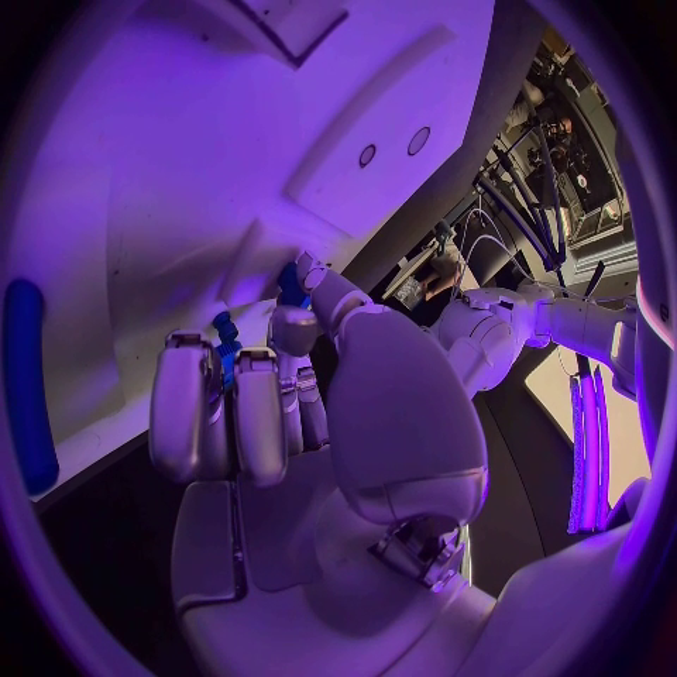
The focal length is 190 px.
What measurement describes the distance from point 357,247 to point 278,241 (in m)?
0.129

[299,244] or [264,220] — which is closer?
[264,220]

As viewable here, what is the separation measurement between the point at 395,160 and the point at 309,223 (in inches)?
2.81

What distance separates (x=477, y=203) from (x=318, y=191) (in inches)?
61.31

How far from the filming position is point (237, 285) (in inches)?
4.11

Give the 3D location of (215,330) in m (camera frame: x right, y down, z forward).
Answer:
(-0.090, -0.004, 0.129)

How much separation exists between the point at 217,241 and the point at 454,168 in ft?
1.108

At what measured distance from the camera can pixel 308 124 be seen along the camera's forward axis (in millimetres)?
61

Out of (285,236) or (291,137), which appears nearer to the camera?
(291,137)

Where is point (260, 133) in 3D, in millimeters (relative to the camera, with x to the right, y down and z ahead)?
(-27, -62, 53)

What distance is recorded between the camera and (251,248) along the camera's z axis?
0.306ft

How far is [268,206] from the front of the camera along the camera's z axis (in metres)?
0.083

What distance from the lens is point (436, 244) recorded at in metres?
1.315

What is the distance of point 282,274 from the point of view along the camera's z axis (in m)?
0.130

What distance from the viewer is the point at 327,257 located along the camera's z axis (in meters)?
0.169

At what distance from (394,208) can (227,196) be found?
17.5 cm

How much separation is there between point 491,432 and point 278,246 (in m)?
2.437

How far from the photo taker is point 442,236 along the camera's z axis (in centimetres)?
117.8

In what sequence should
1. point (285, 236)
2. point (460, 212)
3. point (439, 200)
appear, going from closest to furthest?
point (285, 236), point (439, 200), point (460, 212)

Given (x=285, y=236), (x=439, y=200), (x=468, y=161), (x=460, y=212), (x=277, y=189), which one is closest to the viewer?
(x=277, y=189)

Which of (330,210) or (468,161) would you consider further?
(468,161)

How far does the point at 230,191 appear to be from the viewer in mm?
63

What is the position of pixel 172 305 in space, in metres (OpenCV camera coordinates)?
(-0.085, -0.014, 0.079)
